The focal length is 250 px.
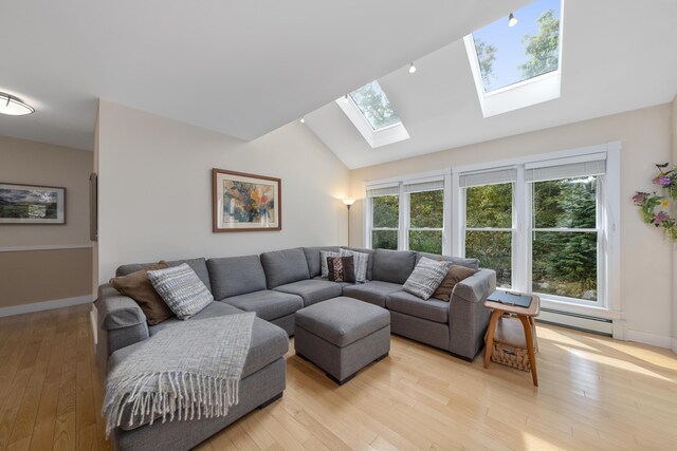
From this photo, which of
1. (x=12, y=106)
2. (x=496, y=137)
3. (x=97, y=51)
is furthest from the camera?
(x=496, y=137)

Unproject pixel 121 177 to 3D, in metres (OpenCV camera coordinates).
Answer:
(-2.11, -0.46, 2.41)

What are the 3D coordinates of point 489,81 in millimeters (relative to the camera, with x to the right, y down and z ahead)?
(1779, -1698, 2926)

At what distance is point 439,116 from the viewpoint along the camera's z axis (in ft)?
10.5

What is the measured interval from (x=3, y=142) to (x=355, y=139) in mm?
4754

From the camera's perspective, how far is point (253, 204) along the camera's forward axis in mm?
3465

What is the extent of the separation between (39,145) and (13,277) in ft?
5.97

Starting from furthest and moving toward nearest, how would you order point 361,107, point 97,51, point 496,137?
point 361,107
point 496,137
point 97,51

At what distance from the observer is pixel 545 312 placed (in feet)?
9.72

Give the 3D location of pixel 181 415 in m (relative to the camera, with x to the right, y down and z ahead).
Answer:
(-0.80, 0.97, 1.26)

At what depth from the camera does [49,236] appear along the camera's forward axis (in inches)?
140

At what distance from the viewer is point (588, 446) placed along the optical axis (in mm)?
1362

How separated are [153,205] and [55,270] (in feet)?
8.22

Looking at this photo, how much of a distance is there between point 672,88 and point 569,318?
2.40 metres

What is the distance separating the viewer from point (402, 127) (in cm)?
383

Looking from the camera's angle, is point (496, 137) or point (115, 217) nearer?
point (115, 217)

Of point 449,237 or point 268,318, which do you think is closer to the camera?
point 268,318

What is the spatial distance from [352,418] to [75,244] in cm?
470

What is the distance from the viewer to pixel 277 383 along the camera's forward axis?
1695 millimetres

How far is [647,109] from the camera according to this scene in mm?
2441

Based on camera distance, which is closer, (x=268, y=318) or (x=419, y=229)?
(x=268, y=318)

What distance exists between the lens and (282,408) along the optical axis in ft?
5.44

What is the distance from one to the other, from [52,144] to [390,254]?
507 centimetres
